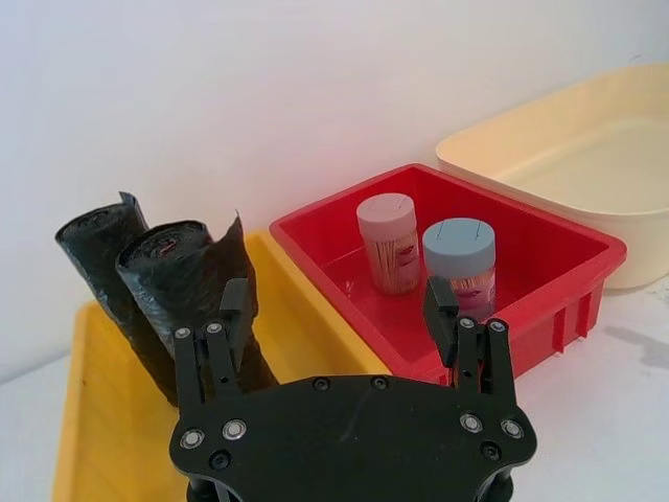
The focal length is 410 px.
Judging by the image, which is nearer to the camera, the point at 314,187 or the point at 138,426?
the point at 138,426

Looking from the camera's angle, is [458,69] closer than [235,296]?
No

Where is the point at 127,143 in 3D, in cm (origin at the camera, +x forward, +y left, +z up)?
(38.4, 19.6, 9.4)

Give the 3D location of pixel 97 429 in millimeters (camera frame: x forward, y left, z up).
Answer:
(280, 164, -127)

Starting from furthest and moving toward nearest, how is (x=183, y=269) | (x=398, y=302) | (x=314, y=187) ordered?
1. (x=314, y=187)
2. (x=398, y=302)
3. (x=183, y=269)

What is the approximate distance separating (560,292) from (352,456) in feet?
0.67

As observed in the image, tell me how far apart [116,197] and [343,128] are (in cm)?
24.7

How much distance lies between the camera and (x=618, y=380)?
0.28m

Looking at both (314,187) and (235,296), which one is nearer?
(235,296)

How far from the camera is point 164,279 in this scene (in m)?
0.20

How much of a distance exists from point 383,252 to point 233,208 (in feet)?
0.59

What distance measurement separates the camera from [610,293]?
340 mm

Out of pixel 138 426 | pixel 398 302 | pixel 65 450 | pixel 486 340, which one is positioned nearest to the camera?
pixel 486 340

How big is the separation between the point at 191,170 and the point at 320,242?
0.15 m

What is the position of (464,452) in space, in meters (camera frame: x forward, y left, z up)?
(0.102, -0.032, -0.052)

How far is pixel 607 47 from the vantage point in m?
0.58

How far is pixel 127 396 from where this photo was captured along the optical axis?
351 mm

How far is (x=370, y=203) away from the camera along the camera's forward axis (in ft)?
1.25

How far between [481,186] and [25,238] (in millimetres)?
430

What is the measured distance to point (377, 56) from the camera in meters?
0.45

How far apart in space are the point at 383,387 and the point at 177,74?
36.1 centimetres

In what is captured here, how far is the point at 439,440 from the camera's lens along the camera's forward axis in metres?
0.10

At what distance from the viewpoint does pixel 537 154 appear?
0.56 metres
